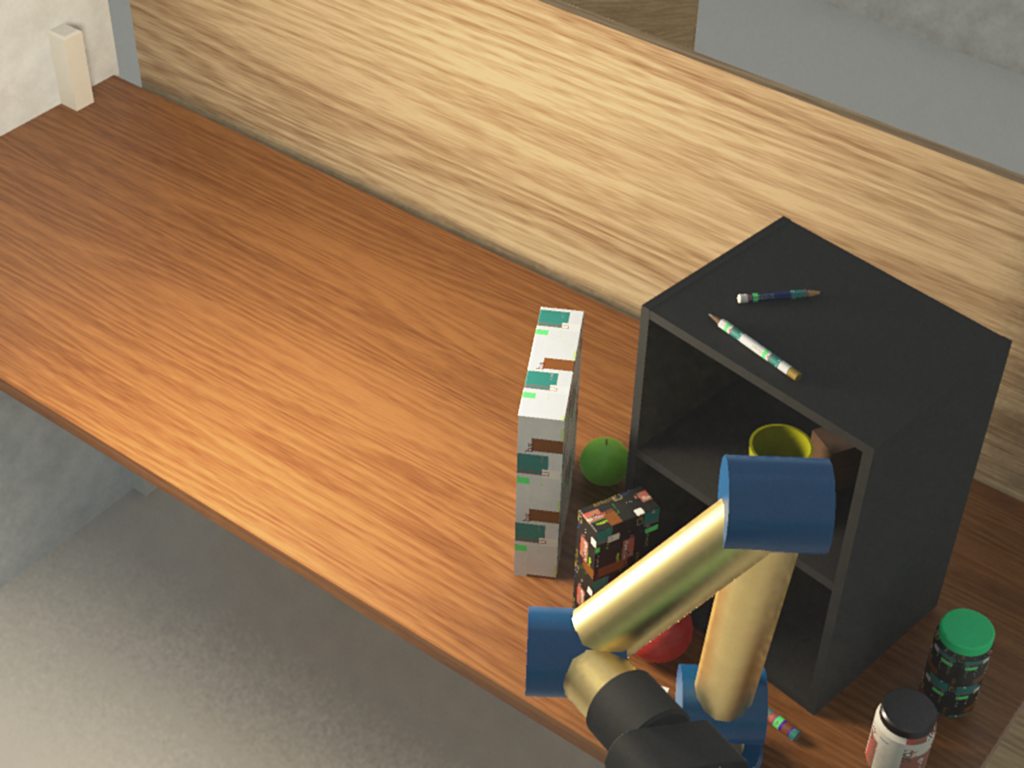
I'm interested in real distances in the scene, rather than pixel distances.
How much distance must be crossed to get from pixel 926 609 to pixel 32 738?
174.8 cm

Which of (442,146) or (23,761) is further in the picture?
(23,761)

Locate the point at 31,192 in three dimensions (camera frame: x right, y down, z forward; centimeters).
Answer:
(-78.0, -31.1, 268.0)

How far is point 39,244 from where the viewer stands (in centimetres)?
257.5

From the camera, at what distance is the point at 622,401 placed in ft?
7.630

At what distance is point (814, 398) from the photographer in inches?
66.67

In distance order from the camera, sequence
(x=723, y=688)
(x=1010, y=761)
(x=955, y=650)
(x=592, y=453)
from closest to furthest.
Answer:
(x=723, y=688) < (x=955, y=650) < (x=592, y=453) < (x=1010, y=761)

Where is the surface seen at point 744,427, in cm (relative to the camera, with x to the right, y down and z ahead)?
(27.7, 5.2, 196.5)

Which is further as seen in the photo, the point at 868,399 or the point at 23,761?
the point at 23,761

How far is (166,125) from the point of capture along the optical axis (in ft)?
9.310

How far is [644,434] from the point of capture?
1.931 meters

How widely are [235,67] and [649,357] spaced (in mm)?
1298

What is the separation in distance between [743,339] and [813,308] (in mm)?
106

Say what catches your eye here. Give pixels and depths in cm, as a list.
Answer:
- pencil (776, 295): 180.8 cm

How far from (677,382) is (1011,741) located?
102.3 cm

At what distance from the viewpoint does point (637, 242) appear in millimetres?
2483

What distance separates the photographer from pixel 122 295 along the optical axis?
8.148ft

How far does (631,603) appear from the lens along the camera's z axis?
1480mm
